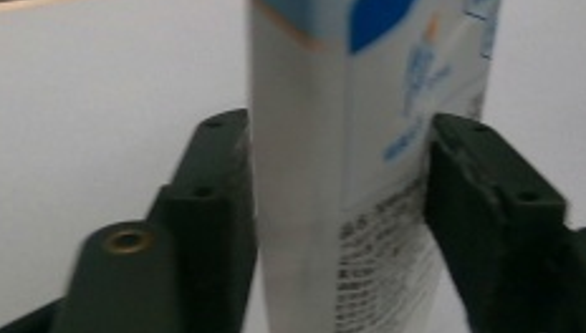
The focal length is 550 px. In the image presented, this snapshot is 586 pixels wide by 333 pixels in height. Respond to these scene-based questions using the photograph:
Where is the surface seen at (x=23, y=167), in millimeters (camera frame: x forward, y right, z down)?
(235, -114, 1)

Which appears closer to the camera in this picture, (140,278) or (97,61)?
(140,278)

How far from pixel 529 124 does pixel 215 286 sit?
11.17 inches

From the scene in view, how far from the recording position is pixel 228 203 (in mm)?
79

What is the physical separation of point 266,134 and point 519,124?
0.898 ft

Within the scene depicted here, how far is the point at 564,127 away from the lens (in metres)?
0.324

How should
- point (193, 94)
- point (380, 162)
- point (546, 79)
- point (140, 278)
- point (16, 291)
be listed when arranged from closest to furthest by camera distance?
1. point (140, 278)
2. point (380, 162)
3. point (16, 291)
4. point (193, 94)
5. point (546, 79)

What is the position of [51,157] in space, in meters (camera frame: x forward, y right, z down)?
(0.242, -0.105, -0.004)

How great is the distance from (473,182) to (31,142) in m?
0.218

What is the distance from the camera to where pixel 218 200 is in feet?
0.258

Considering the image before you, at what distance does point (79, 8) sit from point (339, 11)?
29.9 centimetres

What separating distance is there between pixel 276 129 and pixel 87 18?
0.950ft

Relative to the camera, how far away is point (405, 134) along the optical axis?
0.300 feet

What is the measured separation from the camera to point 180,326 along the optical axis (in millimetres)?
71

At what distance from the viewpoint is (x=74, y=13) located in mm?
331

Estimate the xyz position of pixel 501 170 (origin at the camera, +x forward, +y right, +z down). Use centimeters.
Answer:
(8.4, 3.2, 0.1)

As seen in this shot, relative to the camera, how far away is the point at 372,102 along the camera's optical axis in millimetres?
85

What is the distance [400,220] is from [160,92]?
0.704 feet

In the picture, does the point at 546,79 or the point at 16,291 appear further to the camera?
the point at 546,79

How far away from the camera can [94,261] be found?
0.072 m

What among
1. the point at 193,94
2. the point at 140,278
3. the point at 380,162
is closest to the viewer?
the point at 140,278

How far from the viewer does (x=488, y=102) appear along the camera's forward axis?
1.085 ft

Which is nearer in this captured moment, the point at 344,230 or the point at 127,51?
the point at 344,230
